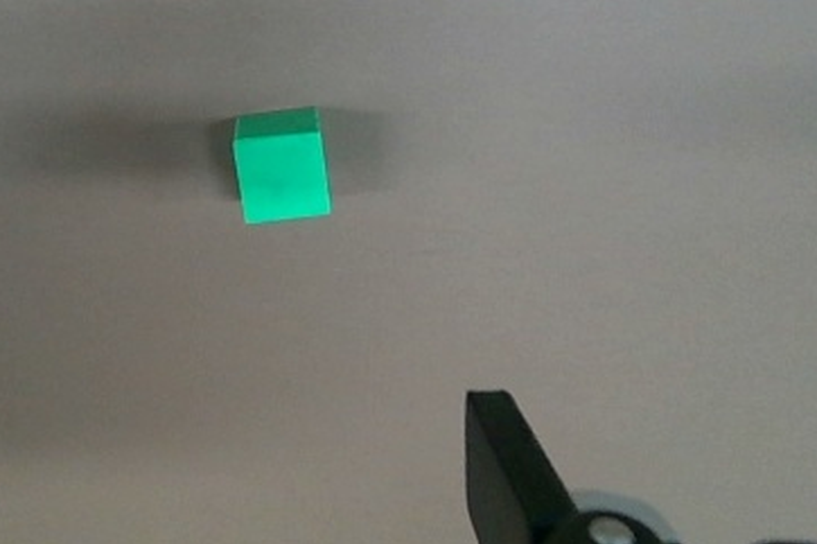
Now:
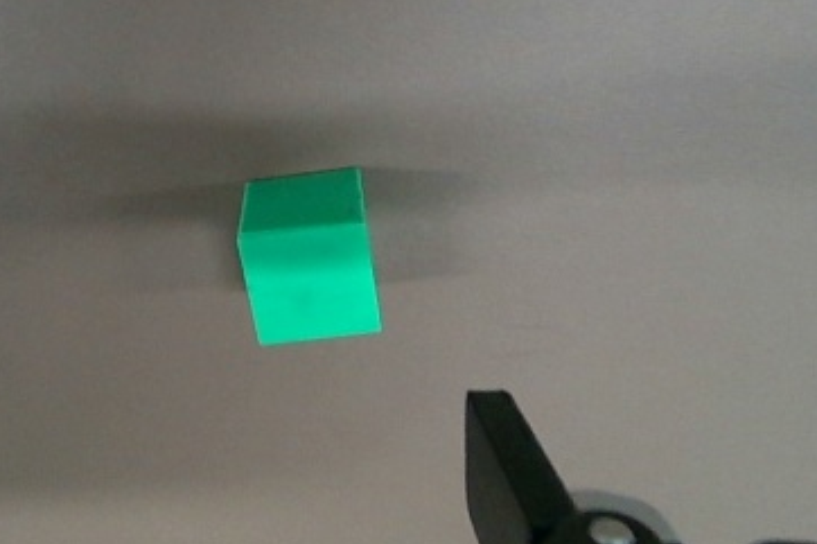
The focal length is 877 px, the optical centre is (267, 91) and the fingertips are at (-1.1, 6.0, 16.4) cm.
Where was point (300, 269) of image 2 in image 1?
[275, 164]
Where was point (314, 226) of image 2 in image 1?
[286, 135]
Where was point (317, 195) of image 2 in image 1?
[288, 119]
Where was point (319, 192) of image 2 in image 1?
[289, 118]
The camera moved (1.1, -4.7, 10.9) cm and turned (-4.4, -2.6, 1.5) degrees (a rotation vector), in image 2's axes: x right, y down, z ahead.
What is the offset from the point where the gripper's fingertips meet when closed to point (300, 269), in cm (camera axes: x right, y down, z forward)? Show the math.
In image 1: (275, 164)
Lens distortion: small
Without the rotation = (275, 164) rotated by (4.4, 2.6, -1.5) degrees = (316, 96)
Disparity in y = 96 - 269 = -173 px
Pixels from centre = 96 - 91 = 5 px
Depth = (focal length * move down - pixels from centre * move ahead) / disparity = (877 * (-4.7) - 5 * 10.9) / (-173) = (-4121.9 - 54.5) / (-173) = -4176.4 / (-173) = 24.1 cm
Right of the camera = (x - centre x) * depth / focal length = (300 - 267) * 24.1 / 877 = 0.9 cm
Down from the camera = (y - centre y) * depth / focal length = (269 - 91) * 24.1 / 877 = 4.9 cm
Offset = (right, down, depth) - fingertips = (0.9, 4.9, 24.1) - (-1.1, 6.0, 16.4) = (2.0, -1.1, 7.7) cm
Would closing now pinch that exact spot? no
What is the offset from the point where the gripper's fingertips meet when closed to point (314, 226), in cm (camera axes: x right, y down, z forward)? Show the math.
In image 1: (286, 135)
Lens distortion: small
Without the rotation = (286, 135) rotated by (4.4, 2.6, -1.5) degrees = (326, 67)
Disparity in y = 67 - 226 = -159 px
Pixels from centre = 67 - 91 = -24 px
Depth = (focal length * move down - pixels from centre * move ahead) / disparity = (877 * (-4.7) - (-24) * 10.9) / (-159) = (-4121.9 - (-261.6)) / (-159) = -3860.3 / (-159) = 24.3 cm
Right of the camera = (x - centre x) * depth / focal length = (314 - 267) * 24.3 / 877 = 1.3 cm
Down from the camera = (y - centre y) * depth / focal length = (226 - 91) * 24.3 / 877 = 3.7 cm
Offset = (right, down, depth) - fingertips = (1.3, 3.7, 24.3) - (-1.1, 6.0, 16.4) = (2.4, -2.3, 7.9) cm
Would closing now pinch that exact spot? no
